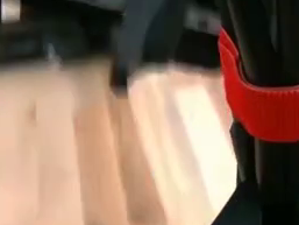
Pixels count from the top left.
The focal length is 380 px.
### What depth would a depth sensor at the camera report for point (46, 194)?
A. 267 millimeters B. 168 millimeters C. 425 millimeters
C

### What depth would a depth sensor at the camera report for point (93, 84)?
A. 1167 millimeters B. 537 millimeters C. 114 millimeters D. 247 millimeters
B

### What depth would a depth sensor at the camera report for point (255, 108)?
A. 76 millimeters B. 166 millimeters
A

### What depth would a depth sensor at the camera report for point (69, 196)?
A. 420 millimeters B. 782 millimeters
A

### What depth would a depth sensor at the camera report for point (215, 111)?
A. 481 millimeters B. 328 millimeters
A

### What depth would a depth sensor at the camera report for point (247, 195)?
A. 45 millimeters B. 334 millimeters C. 88 millimeters D. 172 millimeters
C

